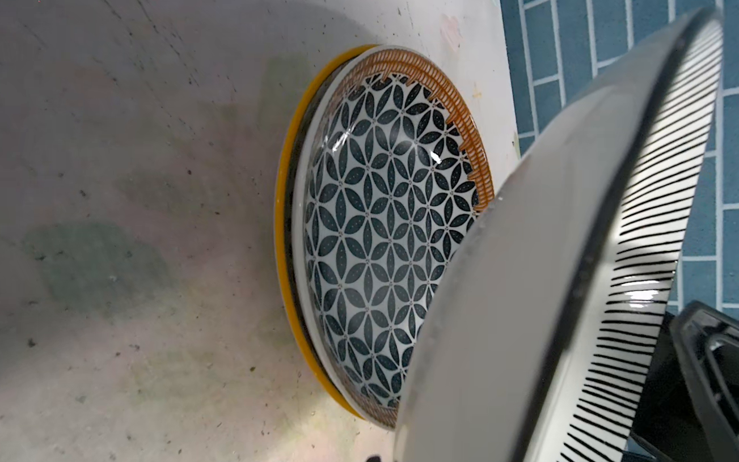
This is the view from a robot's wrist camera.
Which is the more faraway one, the point at (x=332, y=420) or the point at (x=14, y=37)?
point at (x=332, y=420)

Tell me how far into the scene the point at (x=115, y=147) sits, measured from the camera. Measure in centimeters. Digits only.
14.9

Out of the point at (x=107, y=352) and the point at (x=446, y=100), which is closer in?
point at (x=107, y=352)

From where this photo was taken, how far away is the point at (x=229, y=458)? Measure in centimeters. Digits only.
17.6

Give me the range from the camera to the point at (x=434, y=208). Measure in centimeters. Digits only.
28.6

